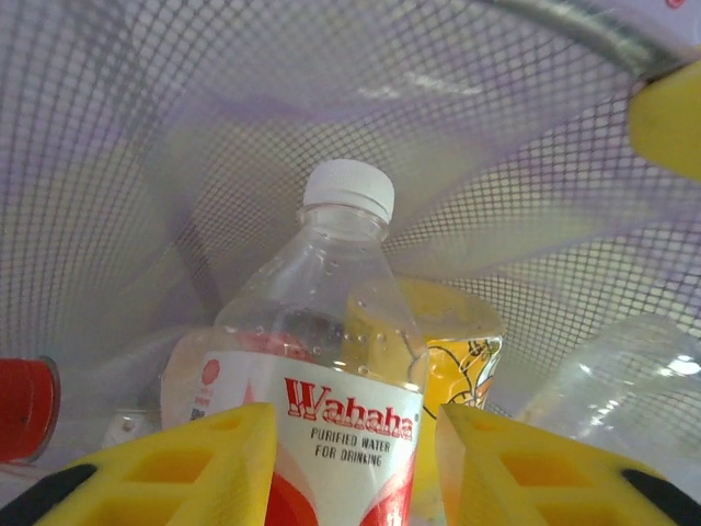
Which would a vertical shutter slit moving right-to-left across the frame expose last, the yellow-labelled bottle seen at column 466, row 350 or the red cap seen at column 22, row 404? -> The red cap.
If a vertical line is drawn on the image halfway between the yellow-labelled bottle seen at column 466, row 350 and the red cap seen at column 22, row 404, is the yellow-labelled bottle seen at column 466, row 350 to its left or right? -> Right.
